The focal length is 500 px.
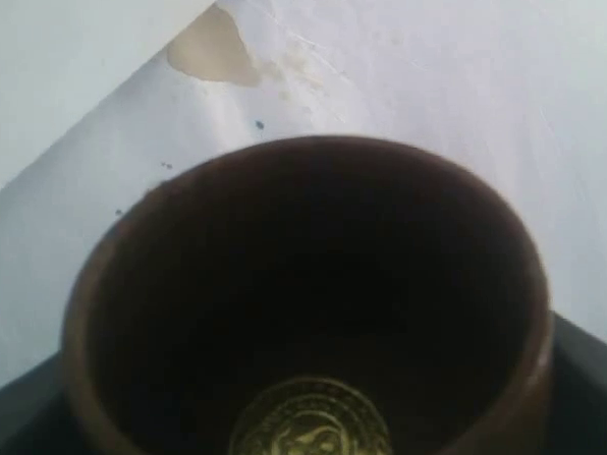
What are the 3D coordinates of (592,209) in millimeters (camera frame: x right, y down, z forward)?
(329, -21, 573)

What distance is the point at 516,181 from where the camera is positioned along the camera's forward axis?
0.59m

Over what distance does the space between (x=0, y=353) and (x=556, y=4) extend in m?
0.73

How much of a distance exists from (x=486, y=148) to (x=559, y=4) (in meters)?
0.20

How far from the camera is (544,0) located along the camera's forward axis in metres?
0.60

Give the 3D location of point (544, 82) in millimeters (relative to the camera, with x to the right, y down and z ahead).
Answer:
(292, -175, 600)

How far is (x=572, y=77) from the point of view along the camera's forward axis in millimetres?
591

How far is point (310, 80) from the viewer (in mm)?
611

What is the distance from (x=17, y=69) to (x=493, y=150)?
1.631 ft

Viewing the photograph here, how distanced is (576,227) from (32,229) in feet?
1.96

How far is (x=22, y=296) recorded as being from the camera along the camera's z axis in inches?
20.79

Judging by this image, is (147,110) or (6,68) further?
(147,110)

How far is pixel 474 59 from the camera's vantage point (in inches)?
24.23

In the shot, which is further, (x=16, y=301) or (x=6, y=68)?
(x=16, y=301)

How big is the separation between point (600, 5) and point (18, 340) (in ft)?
2.44

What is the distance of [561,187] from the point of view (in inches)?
22.89

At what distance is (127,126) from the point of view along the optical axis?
21.90 inches

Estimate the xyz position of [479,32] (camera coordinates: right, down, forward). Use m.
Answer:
(0.221, -0.246, 0.619)

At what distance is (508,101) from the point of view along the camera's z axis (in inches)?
23.89

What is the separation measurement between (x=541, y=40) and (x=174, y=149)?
18.13 inches
